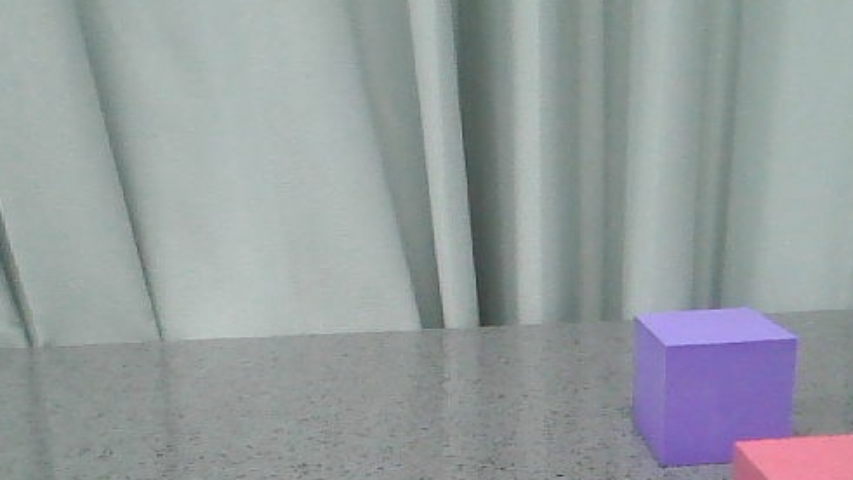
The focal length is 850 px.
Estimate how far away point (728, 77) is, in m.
0.636
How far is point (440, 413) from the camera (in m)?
0.486
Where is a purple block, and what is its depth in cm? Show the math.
Location: (713, 371)
Edges: (634, 390), (792, 382)
Size in the image = sqrt((792 - 634)^2 + (390 - 382)^2) = 158 px
Real size ≈ 7.8 cm
Depth = focal length * real size / size in the image = 850 * 7.8 / 158 = 42.0 cm
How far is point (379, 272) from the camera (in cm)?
64.9
